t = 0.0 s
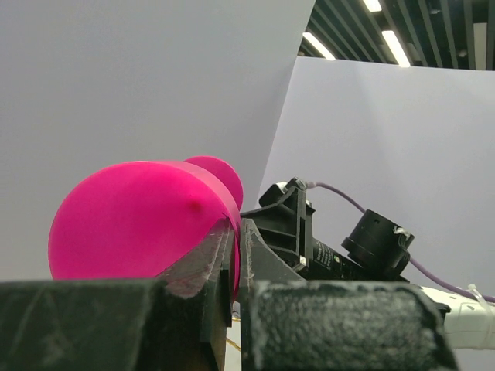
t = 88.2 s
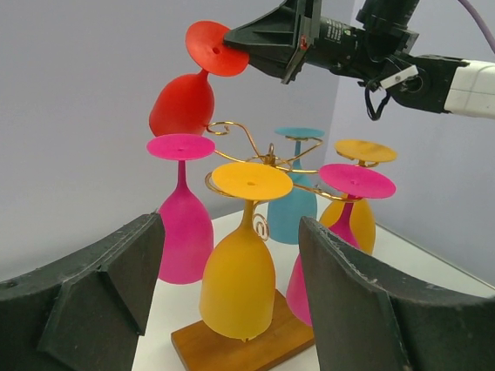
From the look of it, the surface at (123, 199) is 74.6 cm from the camera.
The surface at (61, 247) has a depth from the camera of 70.5 cm.
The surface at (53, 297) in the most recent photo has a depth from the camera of 6.5 cm.
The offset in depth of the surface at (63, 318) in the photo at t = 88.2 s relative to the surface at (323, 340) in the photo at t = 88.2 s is -3.6 cm.
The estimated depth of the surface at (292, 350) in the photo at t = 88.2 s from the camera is 53.0 cm.
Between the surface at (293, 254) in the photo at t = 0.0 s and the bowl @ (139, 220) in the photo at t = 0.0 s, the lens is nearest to the bowl @ (139, 220) in the photo at t = 0.0 s.
